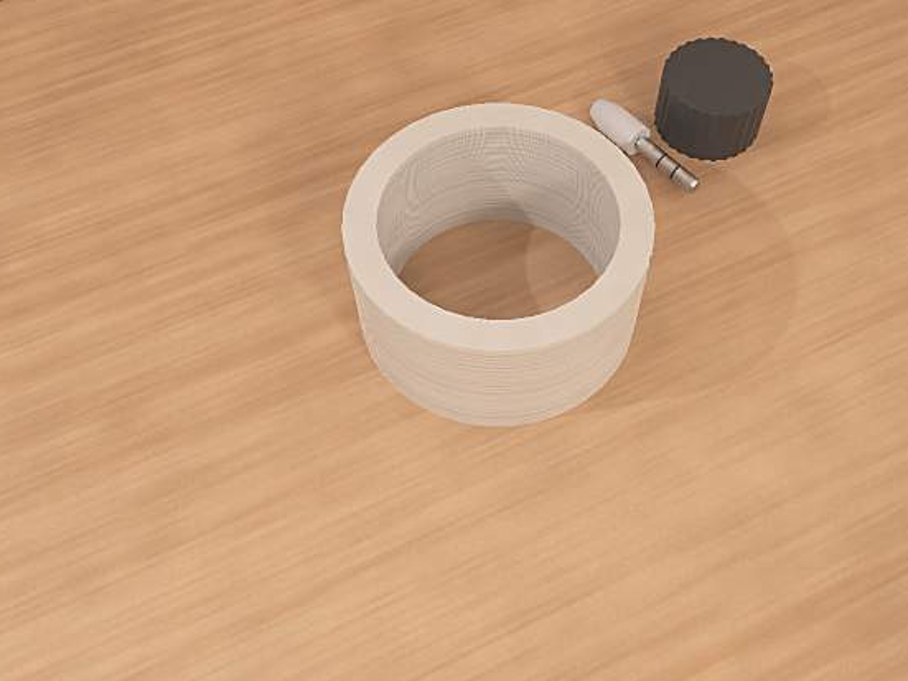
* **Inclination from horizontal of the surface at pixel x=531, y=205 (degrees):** 90°
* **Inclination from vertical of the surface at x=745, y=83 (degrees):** 90°
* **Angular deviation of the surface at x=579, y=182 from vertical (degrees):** 0°
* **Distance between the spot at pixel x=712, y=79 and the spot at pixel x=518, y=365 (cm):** 15.3 centimetres
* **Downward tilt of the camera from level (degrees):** 58°
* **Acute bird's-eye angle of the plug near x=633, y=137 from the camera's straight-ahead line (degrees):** 36°
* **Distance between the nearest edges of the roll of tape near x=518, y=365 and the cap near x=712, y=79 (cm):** 5.1 centimetres
